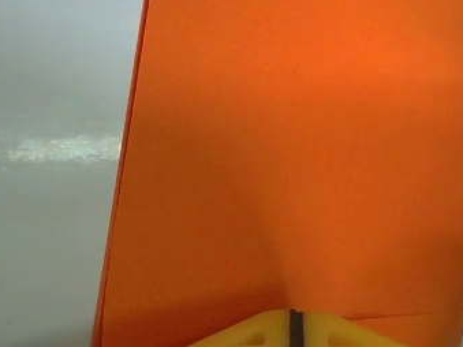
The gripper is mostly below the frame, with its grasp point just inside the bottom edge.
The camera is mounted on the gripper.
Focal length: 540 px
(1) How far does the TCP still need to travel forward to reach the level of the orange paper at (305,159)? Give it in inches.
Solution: 0.7 in.
